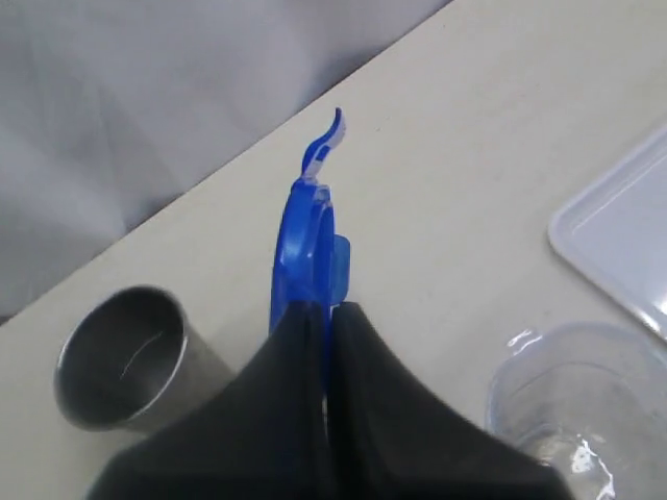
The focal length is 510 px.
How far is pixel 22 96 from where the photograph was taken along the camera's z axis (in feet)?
1.361

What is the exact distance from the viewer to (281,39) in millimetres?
519

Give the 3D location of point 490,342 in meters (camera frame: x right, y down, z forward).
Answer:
(0.119, 0.086, 0.386)

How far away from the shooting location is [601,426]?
337 mm

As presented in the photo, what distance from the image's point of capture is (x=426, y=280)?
16.83 inches

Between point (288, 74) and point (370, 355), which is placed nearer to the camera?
point (370, 355)

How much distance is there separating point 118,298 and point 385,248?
0.221m

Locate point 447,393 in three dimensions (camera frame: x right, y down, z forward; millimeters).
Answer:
(85, 121, 375)

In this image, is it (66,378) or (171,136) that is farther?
(171,136)

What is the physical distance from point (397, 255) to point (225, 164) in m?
0.234

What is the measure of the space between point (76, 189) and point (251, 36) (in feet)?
0.723

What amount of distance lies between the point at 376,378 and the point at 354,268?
36.8 centimetres

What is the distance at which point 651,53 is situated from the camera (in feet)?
1.608

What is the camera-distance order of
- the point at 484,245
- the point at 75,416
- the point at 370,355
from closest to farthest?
the point at 370,355, the point at 75,416, the point at 484,245

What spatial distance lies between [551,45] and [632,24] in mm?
77

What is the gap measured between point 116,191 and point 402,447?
0.505 metres

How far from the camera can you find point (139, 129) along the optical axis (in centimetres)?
48.8

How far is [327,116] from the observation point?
1.852ft

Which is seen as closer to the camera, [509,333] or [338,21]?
[509,333]

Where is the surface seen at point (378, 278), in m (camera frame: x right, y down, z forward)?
(0.041, 0.045, 0.440)

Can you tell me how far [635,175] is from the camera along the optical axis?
0.425 meters

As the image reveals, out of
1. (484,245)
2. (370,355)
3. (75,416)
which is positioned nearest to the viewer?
(370,355)

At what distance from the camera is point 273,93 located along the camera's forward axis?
1.810 ft
